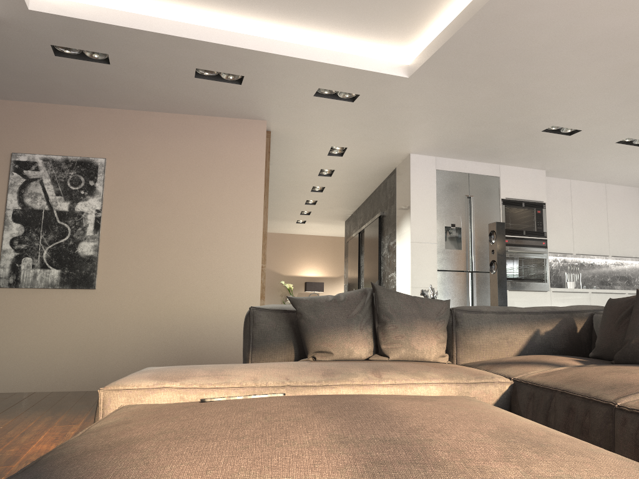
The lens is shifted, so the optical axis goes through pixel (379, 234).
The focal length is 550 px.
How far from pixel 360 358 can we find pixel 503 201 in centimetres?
455

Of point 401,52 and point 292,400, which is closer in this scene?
point 292,400

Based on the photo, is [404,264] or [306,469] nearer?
[306,469]

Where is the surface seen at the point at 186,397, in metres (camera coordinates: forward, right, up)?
(1.95, -0.69, -0.58)

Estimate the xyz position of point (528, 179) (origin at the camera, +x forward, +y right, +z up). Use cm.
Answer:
(690, 187, 68)

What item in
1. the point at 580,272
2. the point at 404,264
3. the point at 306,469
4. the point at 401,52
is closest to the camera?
the point at 306,469

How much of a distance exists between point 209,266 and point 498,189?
3571 mm

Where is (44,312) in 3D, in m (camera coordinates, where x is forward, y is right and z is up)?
(4.65, -2.84, -0.66)

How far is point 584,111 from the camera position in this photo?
5.02 m

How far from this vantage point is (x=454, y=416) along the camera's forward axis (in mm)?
1100

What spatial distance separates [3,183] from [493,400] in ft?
15.2

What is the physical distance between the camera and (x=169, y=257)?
16.2 feet

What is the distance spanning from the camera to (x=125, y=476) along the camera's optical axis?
2.46 ft

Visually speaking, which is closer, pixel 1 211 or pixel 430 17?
pixel 430 17

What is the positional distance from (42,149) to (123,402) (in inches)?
151

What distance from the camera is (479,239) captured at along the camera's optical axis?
21.4ft

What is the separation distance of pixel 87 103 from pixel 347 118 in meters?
2.33

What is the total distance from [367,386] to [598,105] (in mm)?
3840

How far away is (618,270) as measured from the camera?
8.00 metres

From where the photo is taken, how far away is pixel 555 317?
10.1ft

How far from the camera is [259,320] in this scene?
276 cm

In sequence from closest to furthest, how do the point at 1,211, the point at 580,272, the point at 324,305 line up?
the point at 324,305 < the point at 1,211 < the point at 580,272

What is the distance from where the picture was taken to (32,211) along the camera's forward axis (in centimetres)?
472
